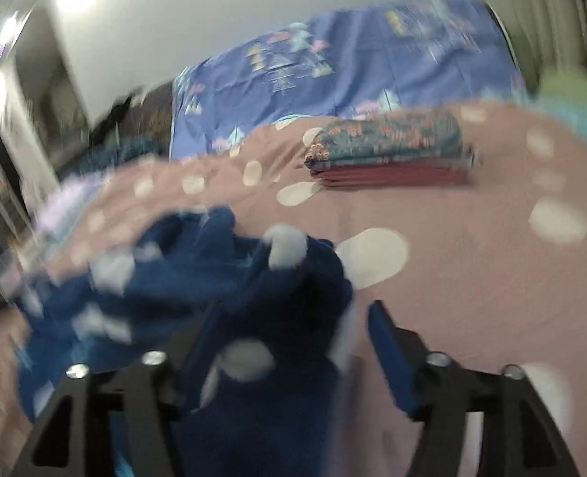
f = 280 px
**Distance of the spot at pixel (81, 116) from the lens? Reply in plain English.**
That's 266.2 centimetres.

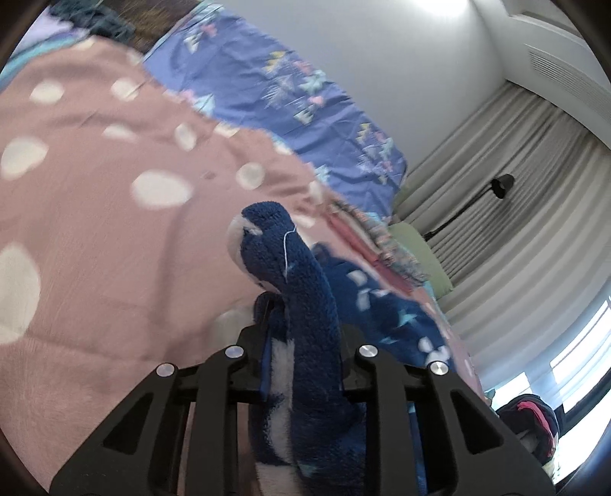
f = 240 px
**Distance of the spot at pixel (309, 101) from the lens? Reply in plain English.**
That's 91.9 centimetres.

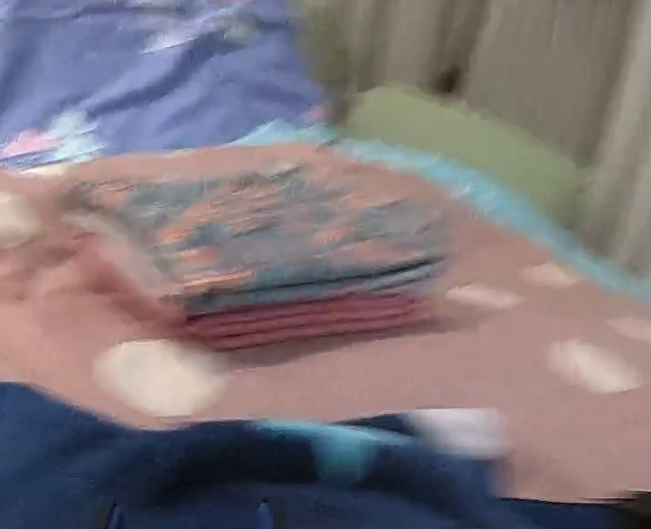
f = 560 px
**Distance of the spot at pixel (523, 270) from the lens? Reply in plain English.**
That's 71.9 centimetres.

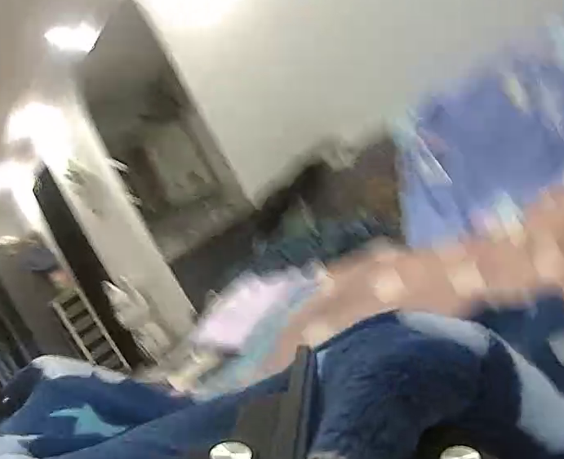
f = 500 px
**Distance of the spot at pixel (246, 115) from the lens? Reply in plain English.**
That's 237.6 centimetres.

